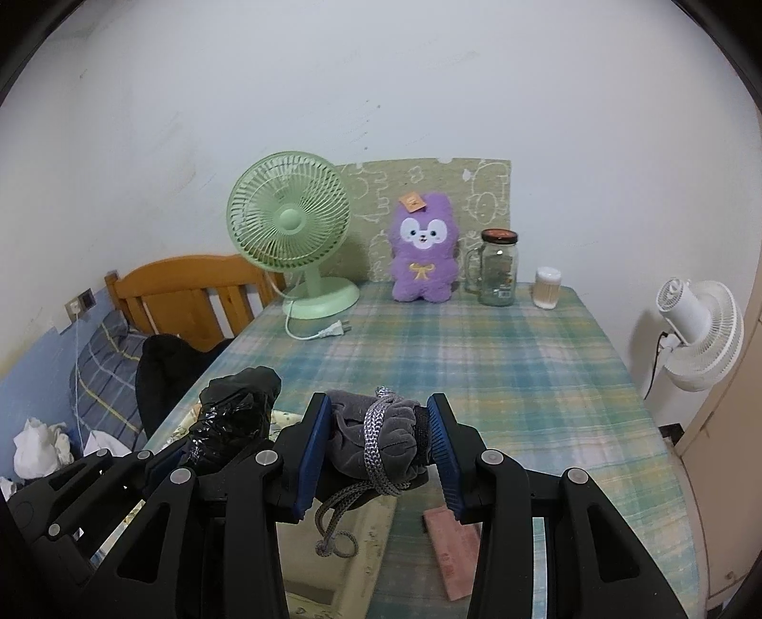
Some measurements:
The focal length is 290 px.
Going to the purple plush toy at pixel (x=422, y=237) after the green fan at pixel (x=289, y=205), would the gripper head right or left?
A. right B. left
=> A.
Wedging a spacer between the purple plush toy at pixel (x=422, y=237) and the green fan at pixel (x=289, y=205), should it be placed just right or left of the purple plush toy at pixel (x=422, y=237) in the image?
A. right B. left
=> B.
